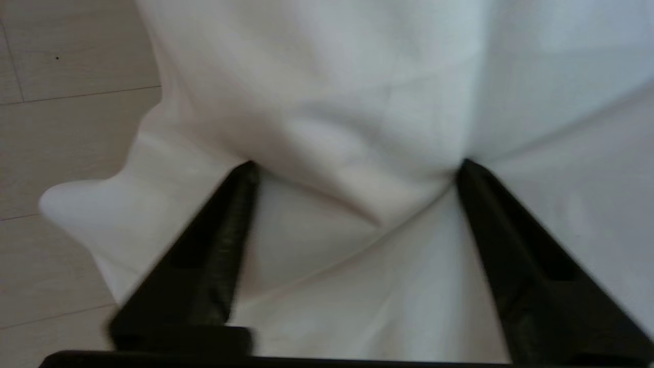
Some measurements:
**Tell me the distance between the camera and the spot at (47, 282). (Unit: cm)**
~59.5 centimeters

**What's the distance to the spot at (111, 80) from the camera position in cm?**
~59.5 centimeters

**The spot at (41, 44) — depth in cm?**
~56.1 centimeters

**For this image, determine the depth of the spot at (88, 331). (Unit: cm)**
~63.4 centimeters

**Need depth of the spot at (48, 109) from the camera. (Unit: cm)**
~57.0 centimeters

